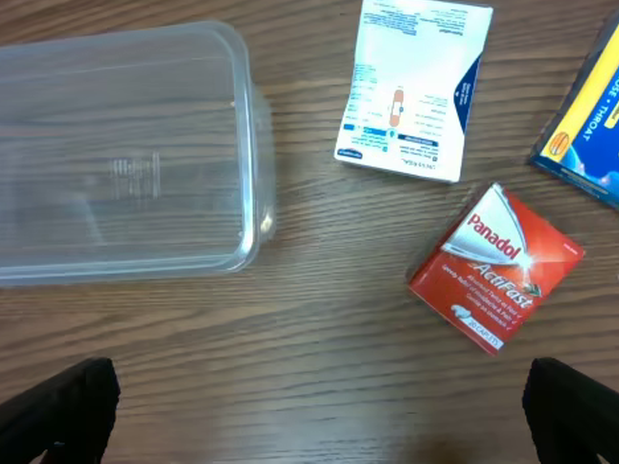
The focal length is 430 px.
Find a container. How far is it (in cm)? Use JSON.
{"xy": [85, 155], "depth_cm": 34.1}
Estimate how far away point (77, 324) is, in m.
0.344
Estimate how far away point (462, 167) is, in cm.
30.0
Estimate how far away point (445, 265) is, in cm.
27.3
